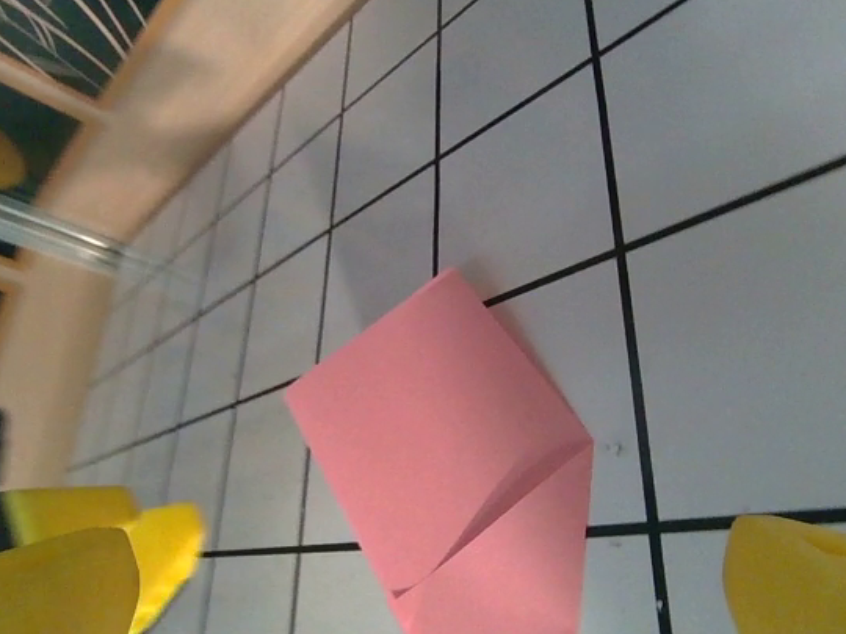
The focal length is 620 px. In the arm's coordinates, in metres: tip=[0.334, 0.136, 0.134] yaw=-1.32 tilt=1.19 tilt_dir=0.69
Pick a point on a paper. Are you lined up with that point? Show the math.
Paper: at (451, 453)
Where the gripper would land if lowered vertically: (758, 611)
Gap right in the picture ~ -0.090 m
Gap up in the picture ~ 0.063 m
Picture right, in the arm's axes = (cos(yaw), sin(yaw)) = (cos(-1.32), sin(-1.32)) = (0.248, -0.969)
Picture up, in the arm's axes = (-sin(yaw), cos(yaw)) = (0.969, 0.248)
Move = gap right * picture right + gap up * picture up = -0.090 * (0.248, -0.969) + 0.063 * (0.969, 0.248) = (0.039, 0.103) m
New position = tip + move = (0.334, 0.136) + (0.039, 0.103) = (0.373, 0.239) m
Distance to move = sqrt(0.039**2 + 0.103**2) = 0.110 m
Lined up (within 0.02 m)? 0.110 >= 0.02, so no
